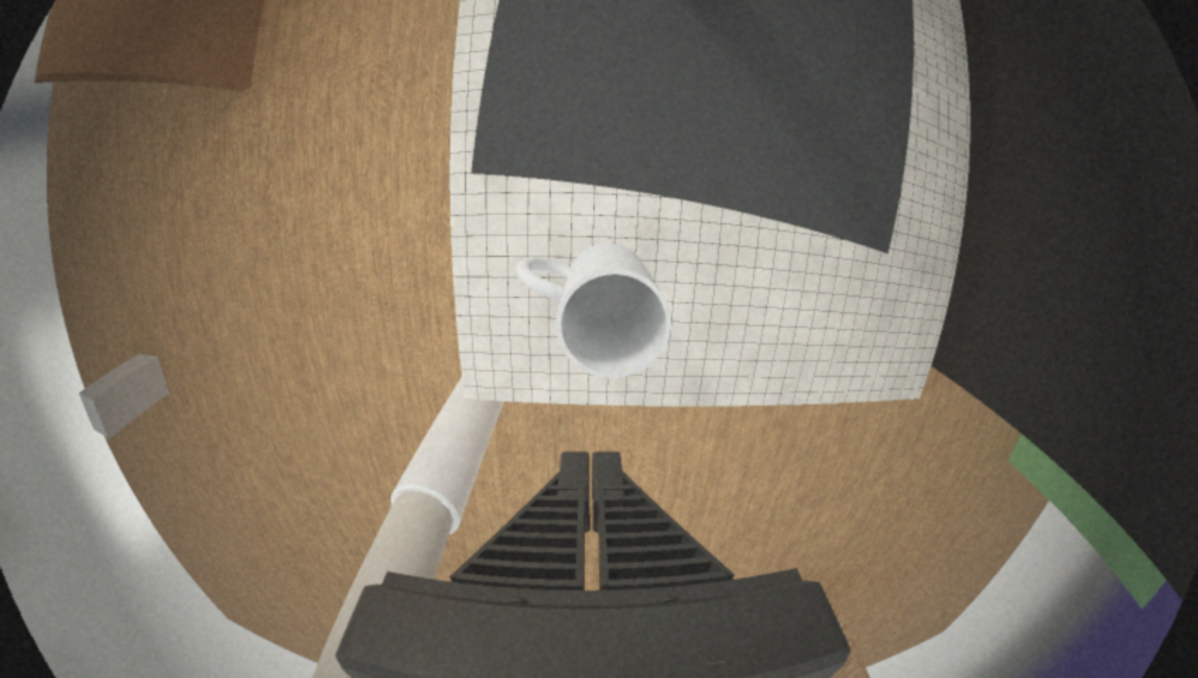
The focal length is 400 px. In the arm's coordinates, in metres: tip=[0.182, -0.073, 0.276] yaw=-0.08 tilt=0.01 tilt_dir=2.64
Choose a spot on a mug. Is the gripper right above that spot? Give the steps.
Mug: at (605, 310)
Spot straight below the gripper: (592, 301)
Error right in the picture ≈ 0.011 m
Error up in the picture ≈ -0.008 m
Picture right, in the arm's axes = (cos(yaw), sin(yaw)) = (cos(-0.08), sin(-0.08)) = (0.997, -0.080)
Picture up, in the arm's axes = (-sin(yaw), cos(yaw)) = (0.080, 0.997)
Move = error right × picture right + error up × picture up = 0.011 × (0.997, -0.080) + (-0.008) × (0.080, 0.997) = (0.010, -0.009) m
Target = tip + move = (0.182, -0.073) + (0.010, -0.009) = (0.192, -0.082) m
Distance to move = √(0.010² + (-0.009)²) = 0.013 m
Lined up (within 0.02 m)? 0.013 < 0.02, so yes
